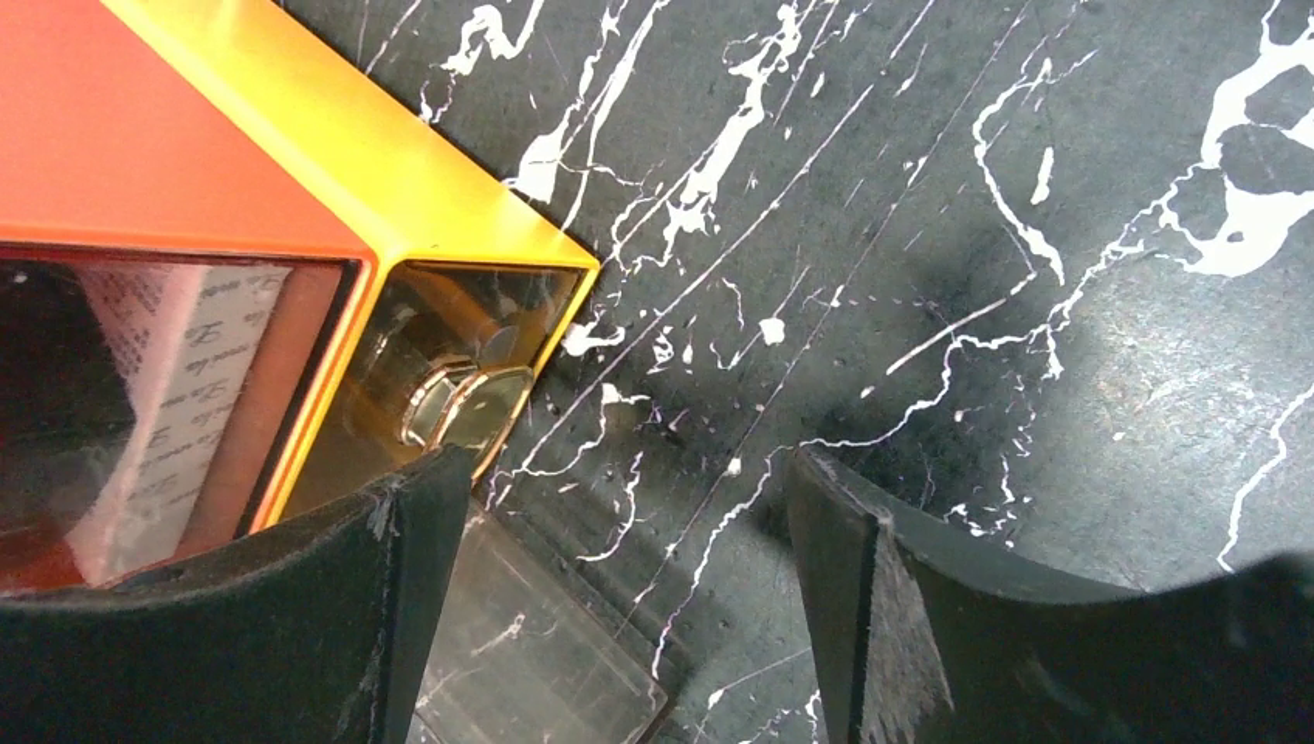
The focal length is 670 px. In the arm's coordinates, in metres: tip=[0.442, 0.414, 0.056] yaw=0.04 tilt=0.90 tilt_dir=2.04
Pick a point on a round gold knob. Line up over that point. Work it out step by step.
Round gold knob: pixel (467, 406)
Where the gripper would land: (683, 437)
Offset right in the picture ≈ -0.038 m
Offset up in the picture ≈ 0.011 m
Picture right, in the arm's axes = (cos(yaw), sin(yaw)) = (cos(0.04), sin(0.04)) = (0.999, 0.040)
Picture up, in the arm's axes = (-sin(yaw), cos(yaw)) = (-0.040, 0.999)
Move = offset right * picture right + offset up * picture up = -0.038 * (0.999, 0.040) + 0.011 * (-0.040, 0.999) = (-0.038, 0.009) m
Goal = tip + move = (0.442, 0.414) + (-0.038, 0.009) = (0.404, 0.423) m
Distance to move = sqrt((-0.038)^2 + 0.009^2) = 0.039 m
Lined up before moving (within 0.02 m)? 0.039 >= 0.02, so no
